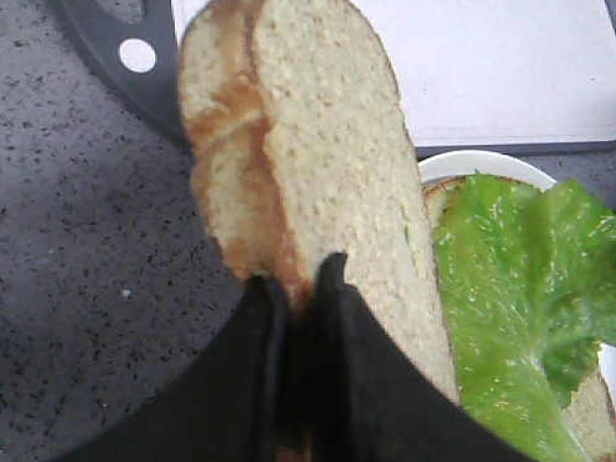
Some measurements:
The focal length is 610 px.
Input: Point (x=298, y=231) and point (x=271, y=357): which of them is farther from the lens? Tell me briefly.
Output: Point (x=298, y=231), it's more distant.
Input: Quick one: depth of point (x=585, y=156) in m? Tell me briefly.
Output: It's about 0.378 metres away.
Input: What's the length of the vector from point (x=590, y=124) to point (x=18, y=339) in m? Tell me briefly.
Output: Approximately 0.334 metres.
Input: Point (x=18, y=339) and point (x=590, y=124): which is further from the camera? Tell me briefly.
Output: Point (x=590, y=124) is deeper.
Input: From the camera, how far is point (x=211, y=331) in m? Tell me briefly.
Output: 0.252 metres from the camera.
